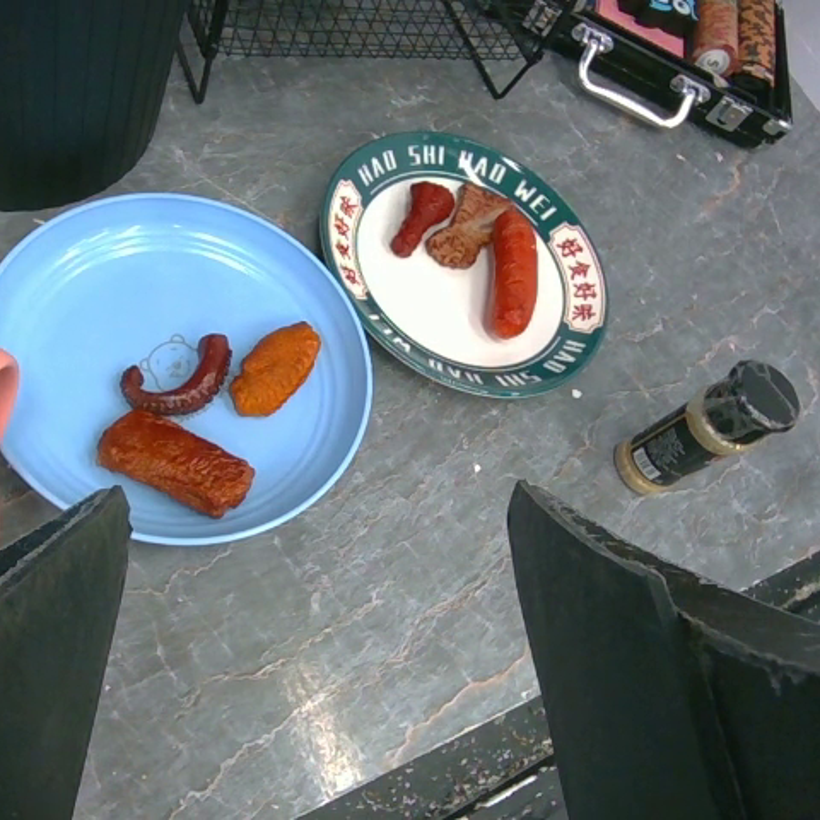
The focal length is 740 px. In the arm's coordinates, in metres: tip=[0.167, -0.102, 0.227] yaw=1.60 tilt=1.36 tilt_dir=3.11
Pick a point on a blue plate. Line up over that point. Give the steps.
Blue plate: at (149, 272)
Going straight down, the gripper lands at: (184, 663)
Gap right in the image ≈ -0.038 m
Gap up in the image ≈ 0.202 m
Image right, in the arm's axes = (cos(yaw), sin(yaw)) = (cos(1.60), sin(1.60)) = (-0.029, 1.000)
Image up, in the arm's axes = (-sin(yaw), cos(yaw)) = (-1.000, -0.029)
Move = gap right · image right + gap up · image up = -0.038 · (-0.029, 1.000) + 0.202 · (-1.000, -0.029) = (-0.201, -0.044) m
New position = tip + move = (0.167, -0.102) + (-0.201, -0.044) = (-0.034, -0.146) m
Length of the move = √((-0.201)² + (-0.044)²) = 0.206 m
Lined up before the move (within 0.02 m)? 0.206 ≥ 0.02, so no
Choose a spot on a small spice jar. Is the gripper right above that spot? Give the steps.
Small spice jar: at (742, 409)
Going straight down, the gripper lands at: (184, 663)
Gap right in the image ≈ 0.258 m
Gap up in the image ≈ 0.120 m
Image right, in the arm's axes = (cos(yaw), sin(yaw)) = (cos(1.60), sin(1.60)) = (-0.029, 1.000)
Image up, in the arm's axes = (-sin(yaw), cos(yaw)) = (-1.000, -0.029)
Move = gap right · image right + gap up · image up = 0.258 · (-0.029, 1.000) + 0.120 · (-1.000, -0.029) = (-0.127, 0.255) m
New position = tip + move = (0.167, -0.102) + (-0.127, 0.255) = (0.040, 0.153) m
Length of the move = √((-0.127)² + 0.255²) = 0.285 m
Lined up (within 0.02 m)? 0.285 ≥ 0.02, so no
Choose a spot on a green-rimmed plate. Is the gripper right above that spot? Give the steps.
Green-rimmed plate: at (421, 299)
Going straight down, the gripper lands at: (184, 663)
Gap right in the image ≈ 0.125 m
Gap up in the image ≈ 0.220 m
Image right, in the arm's axes = (cos(yaw), sin(yaw)) = (cos(1.60), sin(1.60)) = (-0.029, 1.000)
Image up, in the arm's axes = (-sin(yaw), cos(yaw)) = (-1.000, -0.029)
Move = gap right · image right + gap up · image up = 0.125 · (-0.029, 1.000) + 0.220 · (-1.000, -0.029) = (-0.224, 0.119) m
New position = tip + move = (0.167, -0.102) + (-0.224, 0.119) = (-0.057, 0.017) m
Length of the move = √((-0.224)² + 0.119²) = 0.254 m
Lined up (within 0.02 m)? 0.254 ≥ 0.02, so no
